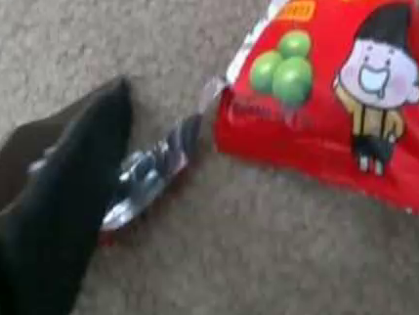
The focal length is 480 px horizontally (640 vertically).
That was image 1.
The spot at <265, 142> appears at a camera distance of 109mm.
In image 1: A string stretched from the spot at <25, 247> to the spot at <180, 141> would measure 43mm.
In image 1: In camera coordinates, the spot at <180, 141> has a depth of 116mm.
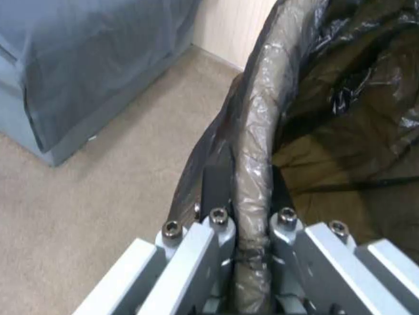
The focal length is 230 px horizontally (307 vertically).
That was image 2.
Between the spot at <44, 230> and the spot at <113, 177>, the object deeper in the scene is the spot at <113, 177>.
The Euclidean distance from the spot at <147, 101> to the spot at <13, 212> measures 451mm.
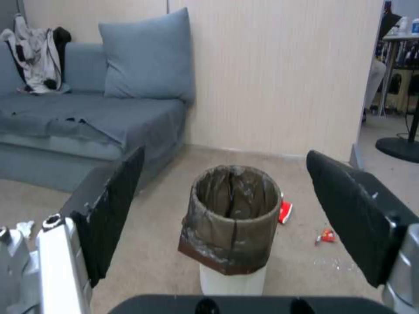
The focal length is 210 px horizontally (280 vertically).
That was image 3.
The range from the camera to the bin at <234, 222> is 480mm.
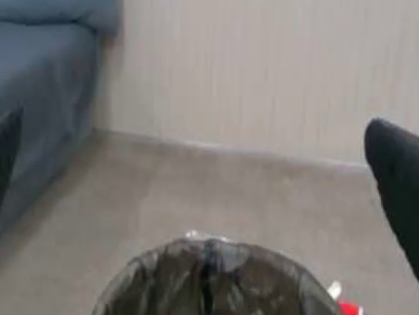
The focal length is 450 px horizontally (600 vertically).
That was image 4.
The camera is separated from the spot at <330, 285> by 970mm.
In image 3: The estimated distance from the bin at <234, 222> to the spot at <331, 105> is 1247mm.
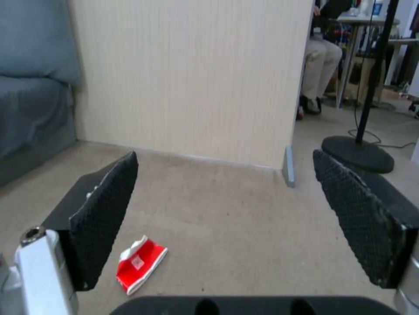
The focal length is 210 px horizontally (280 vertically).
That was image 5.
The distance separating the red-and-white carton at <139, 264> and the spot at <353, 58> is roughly 3028mm.
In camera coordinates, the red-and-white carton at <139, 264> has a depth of 612mm.
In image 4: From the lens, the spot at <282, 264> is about 507mm away.
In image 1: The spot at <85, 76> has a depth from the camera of 128mm.
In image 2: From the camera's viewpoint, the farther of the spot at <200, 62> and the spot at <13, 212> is the spot at <200, 62>.
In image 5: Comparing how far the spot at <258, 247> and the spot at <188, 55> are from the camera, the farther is the spot at <188, 55>.
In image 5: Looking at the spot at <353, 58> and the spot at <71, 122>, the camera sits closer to the spot at <71, 122>.
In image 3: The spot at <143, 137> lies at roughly 1032mm from the camera.
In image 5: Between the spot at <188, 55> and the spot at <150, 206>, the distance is 585mm.
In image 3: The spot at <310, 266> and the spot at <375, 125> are 2192mm apart.
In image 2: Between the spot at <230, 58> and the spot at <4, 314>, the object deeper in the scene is the spot at <230, 58>.
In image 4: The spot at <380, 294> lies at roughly 965mm from the camera.
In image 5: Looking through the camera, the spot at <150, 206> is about 851mm away.
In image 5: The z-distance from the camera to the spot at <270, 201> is 941mm.
